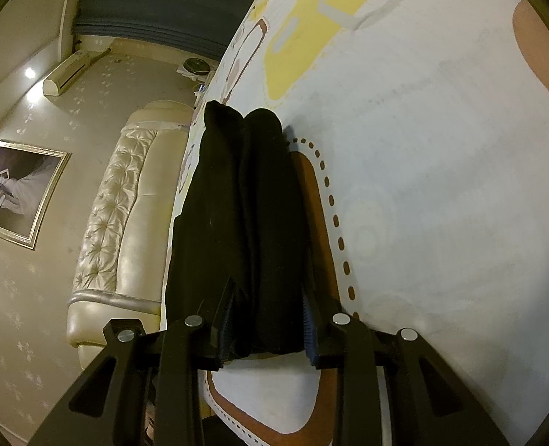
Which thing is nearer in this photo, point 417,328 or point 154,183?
point 417,328

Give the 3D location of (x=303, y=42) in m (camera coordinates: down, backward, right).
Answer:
(-0.190, -0.182, 0.032)

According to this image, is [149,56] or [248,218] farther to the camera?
[149,56]

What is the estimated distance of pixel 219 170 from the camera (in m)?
0.136

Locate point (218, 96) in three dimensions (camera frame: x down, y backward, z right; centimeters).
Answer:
(-43.1, -67.0, -18.9)

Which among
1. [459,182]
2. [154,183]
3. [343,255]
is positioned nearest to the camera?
[459,182]

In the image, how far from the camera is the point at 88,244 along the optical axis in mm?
995

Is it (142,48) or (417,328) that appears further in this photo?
(142,48)

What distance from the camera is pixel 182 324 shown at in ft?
0.240

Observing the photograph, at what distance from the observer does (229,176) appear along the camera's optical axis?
0.130 meters

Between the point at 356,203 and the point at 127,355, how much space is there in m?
0.112

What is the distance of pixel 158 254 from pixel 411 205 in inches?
48.08

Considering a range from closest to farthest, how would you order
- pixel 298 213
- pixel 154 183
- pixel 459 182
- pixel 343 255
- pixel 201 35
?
pixel 459 182
pixel 343 255
pixel 298 213
pixel 154 183
pixel 201 35

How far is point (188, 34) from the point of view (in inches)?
75.20

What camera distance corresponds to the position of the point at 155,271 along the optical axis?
3.407ft

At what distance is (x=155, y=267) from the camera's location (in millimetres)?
1047

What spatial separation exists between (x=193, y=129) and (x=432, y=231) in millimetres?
1449

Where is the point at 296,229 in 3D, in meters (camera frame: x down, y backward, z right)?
(0.003, -0.121, 0.012)

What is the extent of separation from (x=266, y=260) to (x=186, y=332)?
5.5cm

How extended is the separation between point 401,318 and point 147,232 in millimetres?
1279

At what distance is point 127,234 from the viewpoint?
3.515 feet

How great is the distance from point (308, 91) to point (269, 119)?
43 mm

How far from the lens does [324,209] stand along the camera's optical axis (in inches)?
4.82
